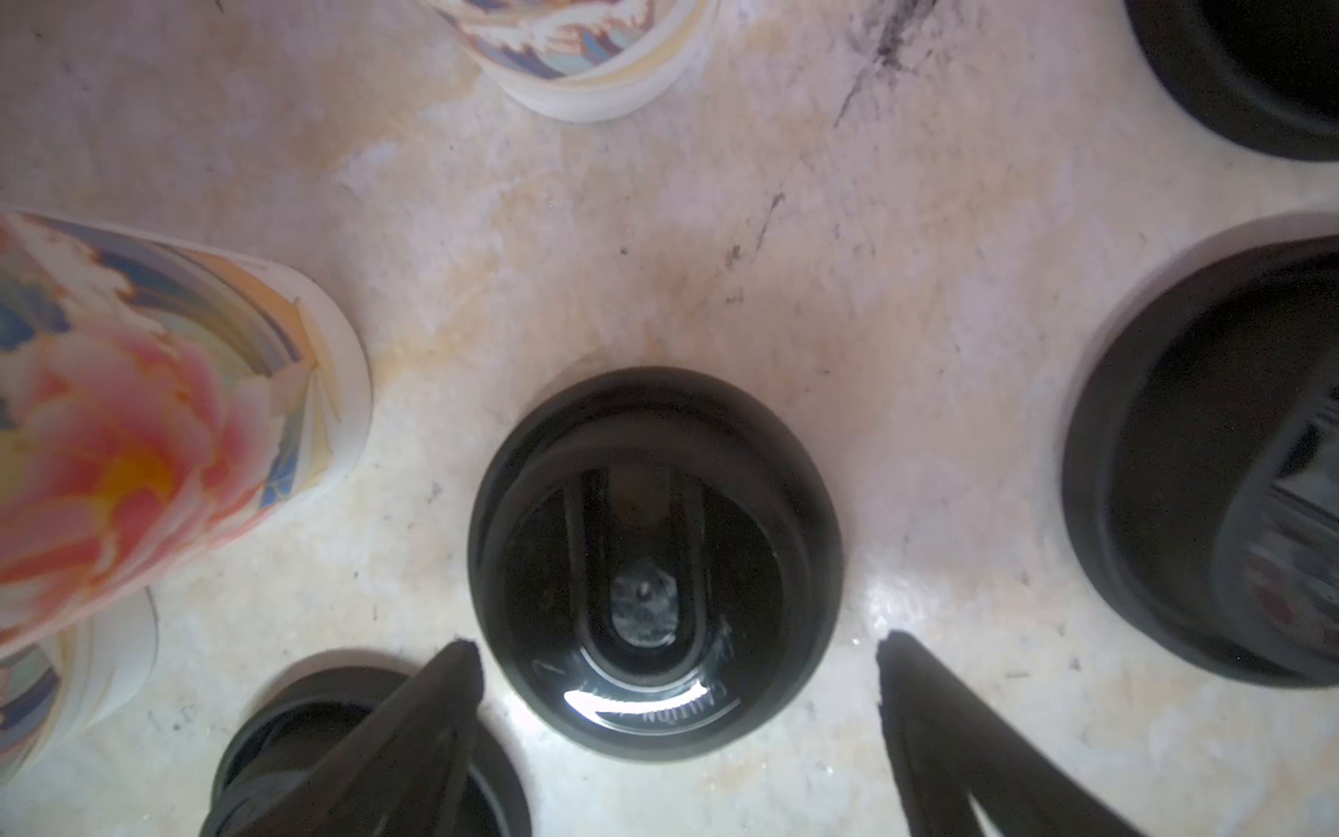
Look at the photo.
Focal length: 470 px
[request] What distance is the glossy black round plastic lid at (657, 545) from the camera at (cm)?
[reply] Around 10.4 centimeters
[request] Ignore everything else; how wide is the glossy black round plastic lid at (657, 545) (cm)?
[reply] Around 8.4 centimeters
